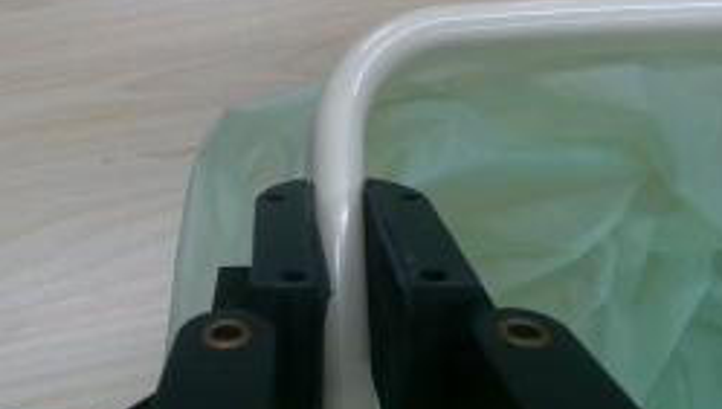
Tell me how far into the scene the spot at pixel (53, 97) sits, measured from the camera. (Unit: inches) -> 10.8
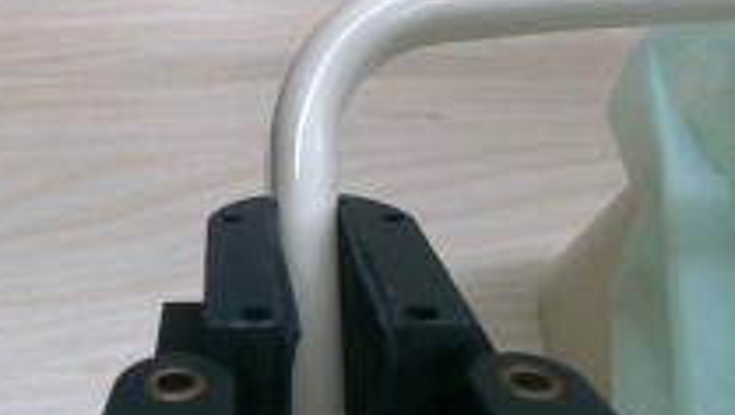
Tell me how far into the scene the spot at pixel (416, 272) sits, measured from the camera. (Unit: inches) -> 3.5
